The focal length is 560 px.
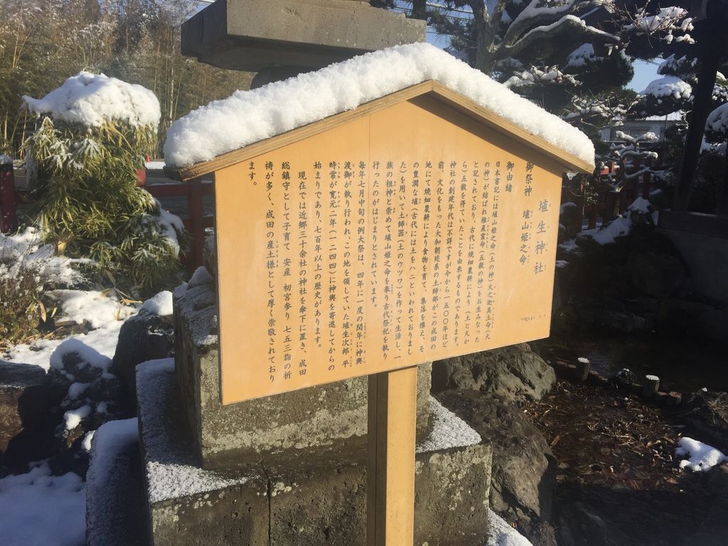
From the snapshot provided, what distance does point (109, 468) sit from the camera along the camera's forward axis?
8.51 feet

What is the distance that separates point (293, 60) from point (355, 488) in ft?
5.65

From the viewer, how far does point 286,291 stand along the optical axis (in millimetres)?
1401

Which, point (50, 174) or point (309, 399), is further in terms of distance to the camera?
point (50, 174)

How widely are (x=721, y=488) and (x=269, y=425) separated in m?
3.29

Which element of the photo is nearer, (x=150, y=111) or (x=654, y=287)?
(x=150, y=111)

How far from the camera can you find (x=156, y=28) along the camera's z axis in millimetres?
23391

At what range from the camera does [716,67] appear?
8781 millimetres

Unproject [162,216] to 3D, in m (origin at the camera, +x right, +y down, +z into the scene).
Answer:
(-2.27, -0.64, 6.32)

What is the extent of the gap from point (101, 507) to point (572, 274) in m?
7.87

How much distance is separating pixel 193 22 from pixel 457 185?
60.7 inches

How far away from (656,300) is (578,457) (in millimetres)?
5049

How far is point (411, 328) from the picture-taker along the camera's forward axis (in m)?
1.59

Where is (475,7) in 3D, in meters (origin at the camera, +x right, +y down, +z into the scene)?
(1.47, -3.50, 7.40)

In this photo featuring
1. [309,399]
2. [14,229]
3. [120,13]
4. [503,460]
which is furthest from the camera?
[120,13]

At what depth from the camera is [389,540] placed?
1.71 meters

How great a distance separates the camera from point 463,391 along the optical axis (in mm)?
3738

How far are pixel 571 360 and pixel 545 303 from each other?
4875 millimetres

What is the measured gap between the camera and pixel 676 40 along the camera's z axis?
7207 mm

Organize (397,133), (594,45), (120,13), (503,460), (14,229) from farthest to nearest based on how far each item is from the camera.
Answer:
(120,13) > (594,45) > (14,229) > (503,460) > (397,133)

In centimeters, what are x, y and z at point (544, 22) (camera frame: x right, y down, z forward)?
(253, -350, 785)

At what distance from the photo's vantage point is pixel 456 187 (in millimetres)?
1565

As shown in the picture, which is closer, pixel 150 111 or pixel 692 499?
pixel 692 499
